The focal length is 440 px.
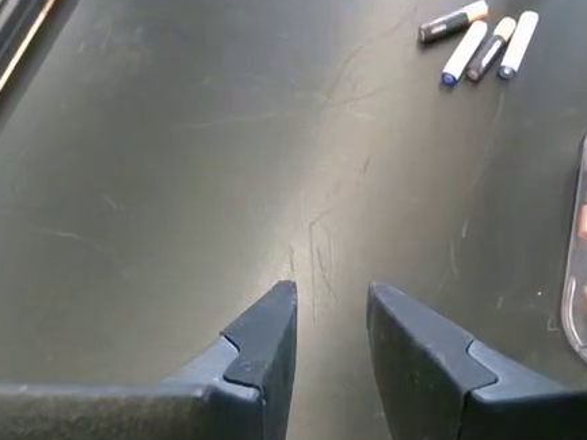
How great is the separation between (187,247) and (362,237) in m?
0.103

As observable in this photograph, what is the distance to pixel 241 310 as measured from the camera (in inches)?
9.67

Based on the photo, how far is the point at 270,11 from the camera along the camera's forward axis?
30.7 centimetres

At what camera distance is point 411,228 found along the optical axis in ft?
0.813

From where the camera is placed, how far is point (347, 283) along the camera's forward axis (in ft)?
0.796

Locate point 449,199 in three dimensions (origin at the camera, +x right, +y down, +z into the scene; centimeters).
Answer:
(8.9, -1.2, 25.0)

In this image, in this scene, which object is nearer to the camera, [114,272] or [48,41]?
[114,272]

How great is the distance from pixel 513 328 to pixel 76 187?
0.892 feet

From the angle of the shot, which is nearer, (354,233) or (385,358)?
(385,358)

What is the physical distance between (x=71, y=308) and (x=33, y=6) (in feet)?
0.748

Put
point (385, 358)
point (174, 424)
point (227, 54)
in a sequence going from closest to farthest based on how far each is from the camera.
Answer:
point (174, 424), point (385, 358), point (227, 54)

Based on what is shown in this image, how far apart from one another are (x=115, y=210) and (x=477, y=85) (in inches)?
9.34

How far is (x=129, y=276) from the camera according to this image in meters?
0.260

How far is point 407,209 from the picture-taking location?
252 mm

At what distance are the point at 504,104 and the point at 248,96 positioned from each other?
15.8 cm

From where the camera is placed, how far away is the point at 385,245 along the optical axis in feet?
0.809

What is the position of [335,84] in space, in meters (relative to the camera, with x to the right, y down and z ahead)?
(0.027, -0.087, 0.282)

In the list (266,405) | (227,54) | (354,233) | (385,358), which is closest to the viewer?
(266,405)

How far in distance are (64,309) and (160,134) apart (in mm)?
123

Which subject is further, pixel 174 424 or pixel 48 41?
pixel 48 41

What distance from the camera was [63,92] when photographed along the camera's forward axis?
308mm

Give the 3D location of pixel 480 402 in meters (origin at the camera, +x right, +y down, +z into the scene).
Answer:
(0.023, 0.023, 0.054)

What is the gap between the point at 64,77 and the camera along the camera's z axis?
1.025 feet
